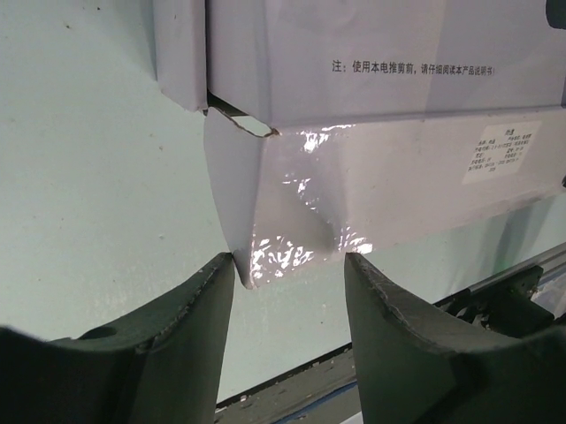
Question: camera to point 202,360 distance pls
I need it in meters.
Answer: 0.095 meters

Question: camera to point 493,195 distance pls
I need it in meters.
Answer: 0.199 meters

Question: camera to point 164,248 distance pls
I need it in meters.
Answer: 0.229 meters

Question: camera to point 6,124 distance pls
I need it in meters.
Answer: 0.165 meters

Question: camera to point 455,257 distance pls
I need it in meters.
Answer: 0.416 meters

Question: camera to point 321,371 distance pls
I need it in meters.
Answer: 0.373 meters

